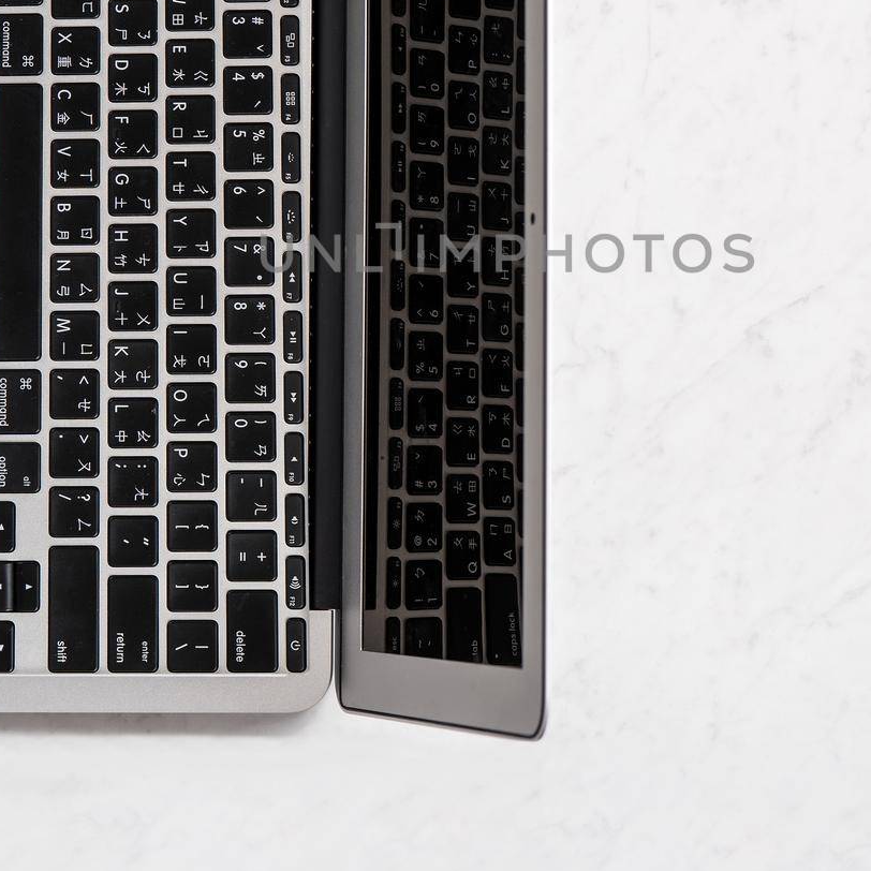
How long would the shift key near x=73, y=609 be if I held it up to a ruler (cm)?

Maybe 4.1 centimetres.

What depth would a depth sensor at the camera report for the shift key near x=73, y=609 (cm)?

Approximately 45.0 centimetres.

